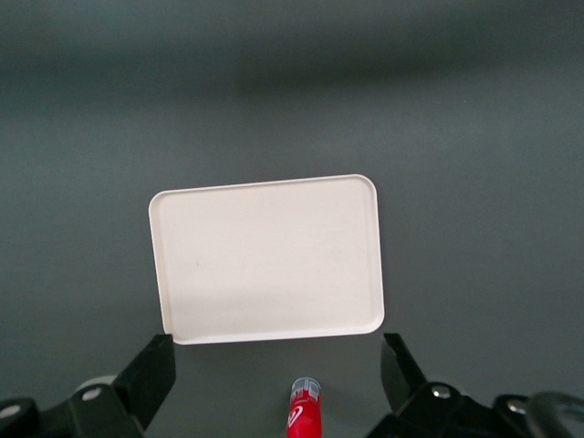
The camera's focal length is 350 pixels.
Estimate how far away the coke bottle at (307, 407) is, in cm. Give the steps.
Physical span ≈ 5.1 cm
Edges: (289, 407), (321, 407)
Span in pixels = 321 - 289 = 32 px
Depth = focal length * physical span / span in pixels = 350 * 5.1 / 32 = 55.8 cm
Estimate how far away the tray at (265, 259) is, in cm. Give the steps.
Physical span ≈ 38.6 cm
Edges: (156, 271), (381, 252)
Span in pixels = sqrt((381 - 156)^2 + (271 - 252)^2) = 226 px
Depth = focal length * physical span / span in pixels = 350 * 38.6 / 226 = 59.8 cm
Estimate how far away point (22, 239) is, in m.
0.615
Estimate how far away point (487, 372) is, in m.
0.602
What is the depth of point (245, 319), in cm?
61.1
